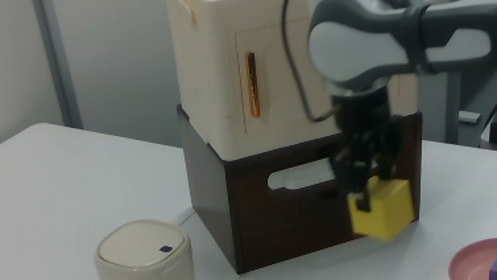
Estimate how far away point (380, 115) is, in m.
1.02
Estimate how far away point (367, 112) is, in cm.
101.2
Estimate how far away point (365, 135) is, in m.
1.05
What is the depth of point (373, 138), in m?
1.06
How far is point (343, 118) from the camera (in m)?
1.03
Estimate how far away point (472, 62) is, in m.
0.76
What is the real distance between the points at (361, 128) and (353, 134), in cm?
1.3
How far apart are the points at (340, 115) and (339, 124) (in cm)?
1.6
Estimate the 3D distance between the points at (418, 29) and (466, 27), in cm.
5.0
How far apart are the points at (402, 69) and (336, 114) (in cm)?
23.1
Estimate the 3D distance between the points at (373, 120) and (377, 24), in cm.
22.9
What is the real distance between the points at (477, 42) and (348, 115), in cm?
29.4
